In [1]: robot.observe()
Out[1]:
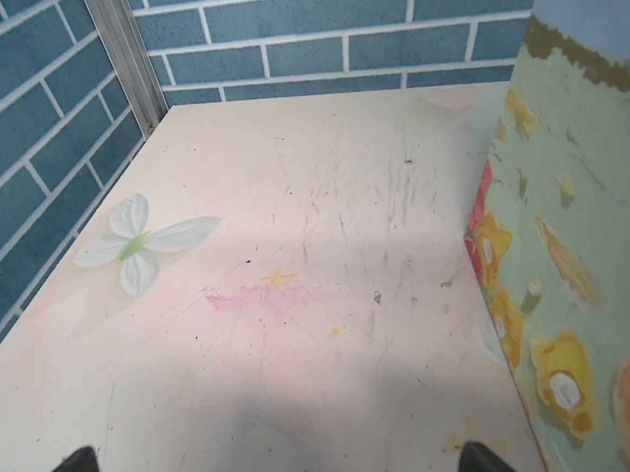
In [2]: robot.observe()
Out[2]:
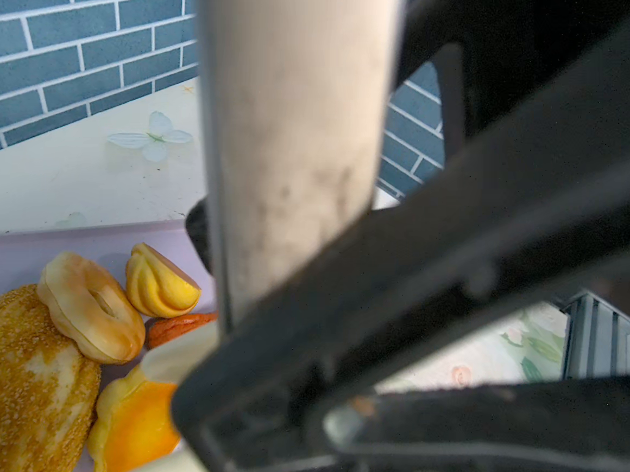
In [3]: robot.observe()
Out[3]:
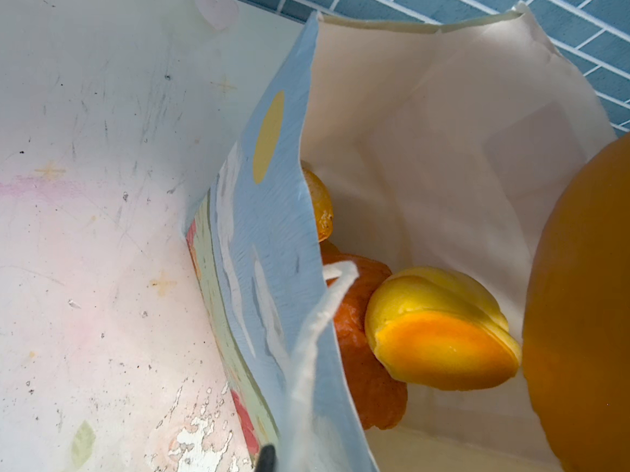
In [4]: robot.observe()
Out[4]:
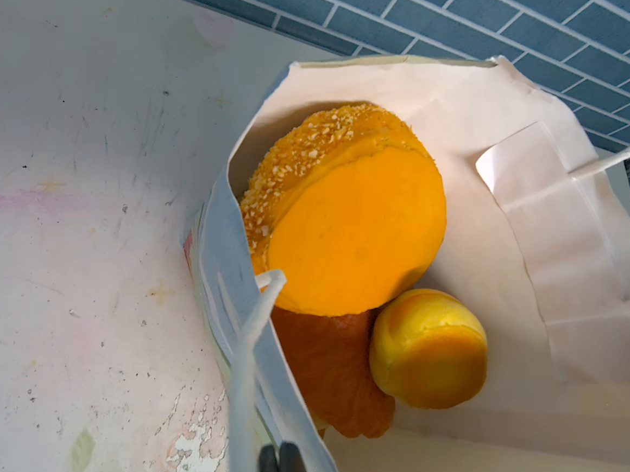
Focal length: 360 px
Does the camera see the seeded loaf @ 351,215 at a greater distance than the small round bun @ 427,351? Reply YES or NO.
NO

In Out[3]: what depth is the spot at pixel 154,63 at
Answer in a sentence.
From the look of it, the spot at pixel 154,63 is 38.2 cm from the camera.

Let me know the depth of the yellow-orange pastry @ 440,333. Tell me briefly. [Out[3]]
The scene depth at the yellow-orange pastry @ 440,333 is 17.1 cm.

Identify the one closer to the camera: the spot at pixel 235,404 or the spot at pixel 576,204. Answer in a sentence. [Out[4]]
The nearer to the camera, of the spot at pixel 235,404 and the spot at pixel 576,204, is the spot at pixel 235,404.

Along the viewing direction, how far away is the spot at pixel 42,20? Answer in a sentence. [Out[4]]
Looking through the camera, the spot at pixel 42,20 is about 35.9 cm away.

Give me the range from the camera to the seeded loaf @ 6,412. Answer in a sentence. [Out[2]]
The camera sees the seeded loaf @ 6,412 at a depth of 20.6 cm.

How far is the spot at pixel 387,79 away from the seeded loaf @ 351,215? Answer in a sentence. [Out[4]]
The segment joining the spot at pixel 387,79 and the seeded loaf @ 351,215 has a length of 5.5 cm.

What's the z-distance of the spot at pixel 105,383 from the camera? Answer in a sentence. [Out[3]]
In camera coordinates, the spot at pixel 105,383 has a depth of 28.8 cm.

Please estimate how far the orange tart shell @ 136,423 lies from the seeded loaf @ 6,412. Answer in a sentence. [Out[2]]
In the real scene, the orange tart shell @ 136,423 and the seeded loaf @ 6,412 are separated by 8.0 cm, point to point.

